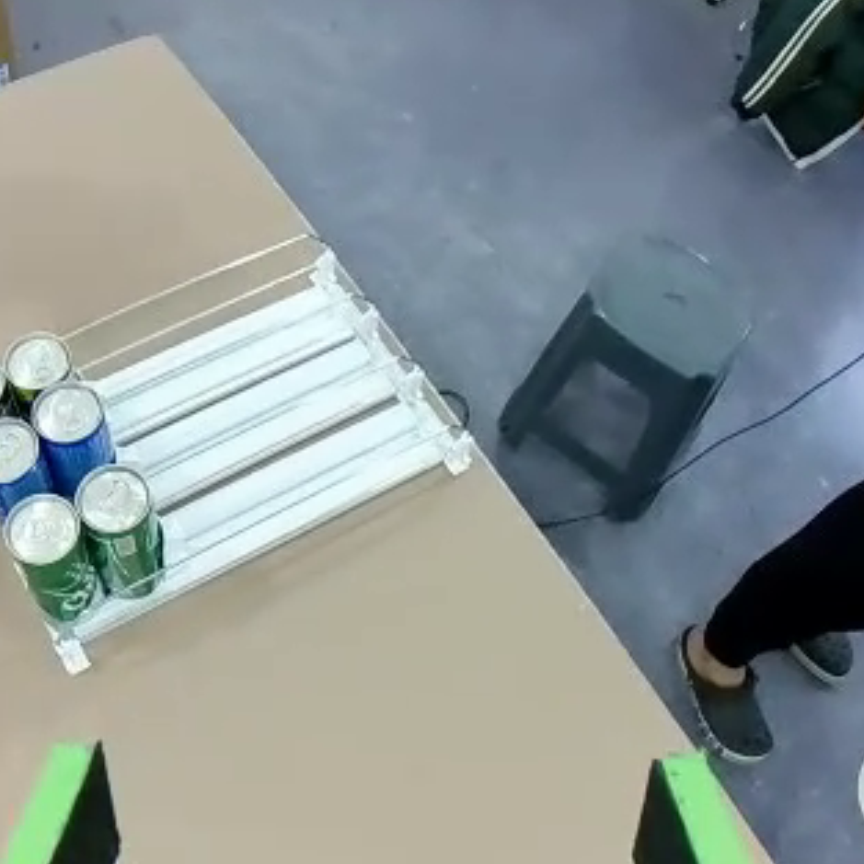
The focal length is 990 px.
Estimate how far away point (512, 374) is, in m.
1.980
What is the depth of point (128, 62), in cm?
105.7
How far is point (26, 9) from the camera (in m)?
2.345
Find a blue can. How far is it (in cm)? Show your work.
Position in the image: (70, 423)
Edges: (41, 447), (106, 425)
Span in the image = sqrt((106 - 41)^2 + (447 - 425)^2) = 69 px
Real span: about 4.9 cm
Distance = focal length * real span / span in the image = 990 * 4.9 / 69 = 70.3 cm
